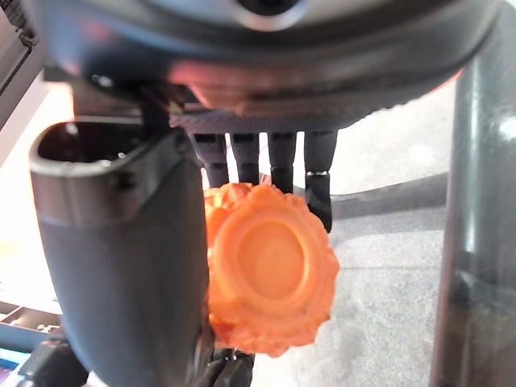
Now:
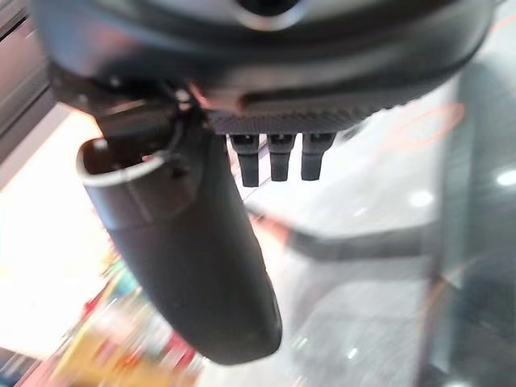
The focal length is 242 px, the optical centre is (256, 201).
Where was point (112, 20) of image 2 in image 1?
on the gripper
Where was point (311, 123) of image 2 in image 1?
on the gripper
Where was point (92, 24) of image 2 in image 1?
on the gripper
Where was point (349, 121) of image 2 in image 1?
on the gripper
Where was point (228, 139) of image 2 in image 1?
on the gripper
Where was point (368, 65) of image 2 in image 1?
on the gripper
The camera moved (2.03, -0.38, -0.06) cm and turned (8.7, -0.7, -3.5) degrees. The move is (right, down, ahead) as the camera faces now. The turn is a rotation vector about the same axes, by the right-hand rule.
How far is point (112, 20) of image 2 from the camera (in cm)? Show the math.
Same point in image 1: it moves with the camera, so can't triangulate
Estimated depth ≈ 3.8 cm
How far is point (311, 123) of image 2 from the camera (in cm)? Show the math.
Same point in image 1: it moves with the camera, so can't triangulate
Estimated depth ≈ 6.4 cm
